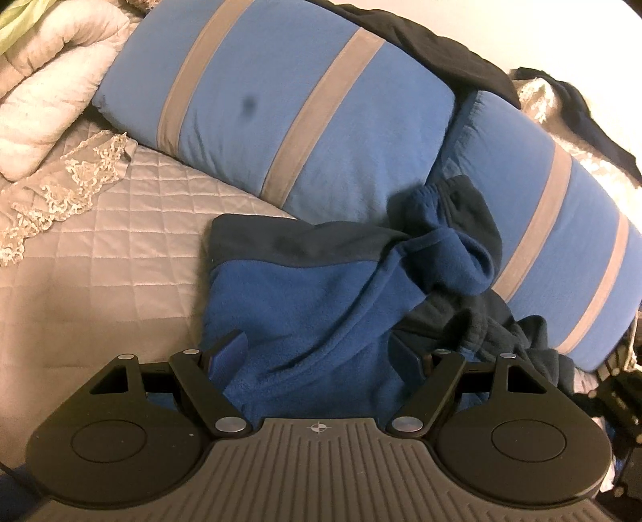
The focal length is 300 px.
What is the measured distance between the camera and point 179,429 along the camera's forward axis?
55 millimetres

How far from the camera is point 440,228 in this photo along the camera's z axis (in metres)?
0.287

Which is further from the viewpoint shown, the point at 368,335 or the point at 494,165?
the point at 494,165

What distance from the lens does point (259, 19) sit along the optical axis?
31.2 centimetres

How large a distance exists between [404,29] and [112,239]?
0.503m

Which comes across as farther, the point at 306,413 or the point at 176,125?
the point at 176,125

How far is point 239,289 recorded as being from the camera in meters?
0.247

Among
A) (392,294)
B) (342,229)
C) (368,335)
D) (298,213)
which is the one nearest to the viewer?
(368,335)

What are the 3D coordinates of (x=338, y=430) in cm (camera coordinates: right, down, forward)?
(0.5, 3.5, 5.9)

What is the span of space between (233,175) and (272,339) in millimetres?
279

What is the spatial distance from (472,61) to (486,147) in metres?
0.189

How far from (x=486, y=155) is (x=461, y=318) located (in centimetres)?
26.8

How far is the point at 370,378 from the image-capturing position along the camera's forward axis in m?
0.236

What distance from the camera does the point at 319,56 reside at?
1.093 ft

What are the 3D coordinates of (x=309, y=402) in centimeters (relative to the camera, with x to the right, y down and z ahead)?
(-0.5, 9.7, 20.4)

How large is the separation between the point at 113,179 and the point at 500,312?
0.551 metres

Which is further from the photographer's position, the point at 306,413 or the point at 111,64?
the point at 111,64

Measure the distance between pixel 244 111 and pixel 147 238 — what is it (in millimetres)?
210

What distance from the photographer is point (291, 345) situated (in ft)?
0.737

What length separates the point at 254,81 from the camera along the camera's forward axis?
34.1 cm

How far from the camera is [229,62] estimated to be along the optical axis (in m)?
0.330

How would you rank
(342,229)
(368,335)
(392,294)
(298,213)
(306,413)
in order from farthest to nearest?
(298,213), (342,229), (392,294), (368,335), (306,413)

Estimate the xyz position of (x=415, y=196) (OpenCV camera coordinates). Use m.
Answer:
(0.125, -0.093, 0.360)
